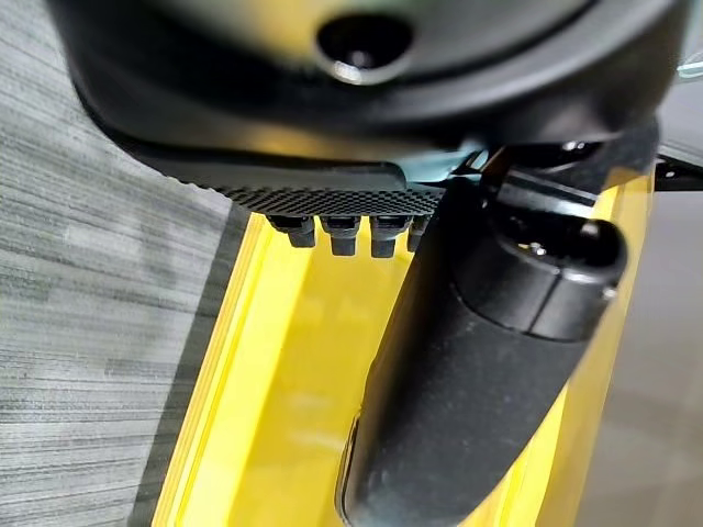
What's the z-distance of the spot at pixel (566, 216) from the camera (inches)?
roughly 2.8 in

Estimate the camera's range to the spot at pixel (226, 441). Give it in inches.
roughly 19.4 in

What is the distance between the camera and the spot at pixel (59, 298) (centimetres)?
roughly 47.8 cm

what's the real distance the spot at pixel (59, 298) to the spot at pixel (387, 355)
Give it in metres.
roughly 0.598 m

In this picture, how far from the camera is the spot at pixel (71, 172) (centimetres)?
roughly 46.9 cm

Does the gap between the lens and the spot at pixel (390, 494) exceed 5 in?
nope

